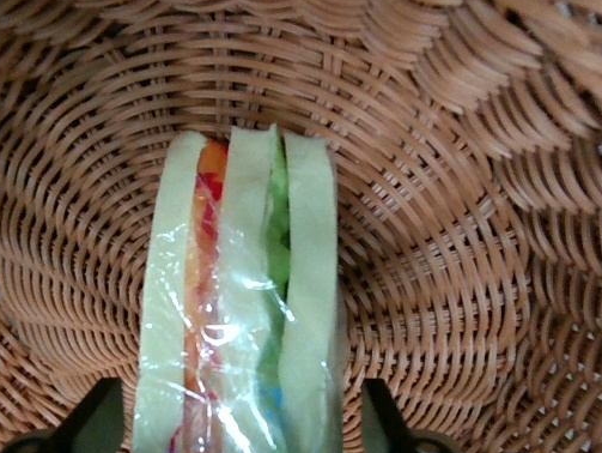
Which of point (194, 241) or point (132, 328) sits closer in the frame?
point (194, 241)

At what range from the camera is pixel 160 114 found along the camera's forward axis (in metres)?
0.148

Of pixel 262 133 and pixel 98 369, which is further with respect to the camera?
pixel 98 369

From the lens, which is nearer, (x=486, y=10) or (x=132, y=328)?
(x=486, y=10)

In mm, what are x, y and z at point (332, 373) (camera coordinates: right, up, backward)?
(8, -36, -114)

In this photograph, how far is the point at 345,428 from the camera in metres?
0.201

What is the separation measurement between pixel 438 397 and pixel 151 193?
13.4 centimetres

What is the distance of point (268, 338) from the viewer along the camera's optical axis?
0.113 m

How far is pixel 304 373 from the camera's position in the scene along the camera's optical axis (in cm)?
11.2

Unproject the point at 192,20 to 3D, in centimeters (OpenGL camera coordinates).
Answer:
(-3.2, 6.0, -13.7)

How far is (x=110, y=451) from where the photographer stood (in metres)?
0.137

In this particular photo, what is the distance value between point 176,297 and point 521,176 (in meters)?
0.100

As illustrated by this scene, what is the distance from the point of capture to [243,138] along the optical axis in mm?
128

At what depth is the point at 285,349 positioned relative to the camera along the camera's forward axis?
0.371ft

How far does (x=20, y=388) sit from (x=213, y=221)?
165 mm

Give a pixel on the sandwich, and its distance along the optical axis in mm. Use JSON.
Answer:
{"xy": [235, 343], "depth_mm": 111}

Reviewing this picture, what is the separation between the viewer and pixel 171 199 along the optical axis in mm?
123

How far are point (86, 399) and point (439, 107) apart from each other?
0.436 feet

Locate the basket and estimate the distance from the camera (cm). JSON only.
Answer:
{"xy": [468, 187], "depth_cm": 14.6}
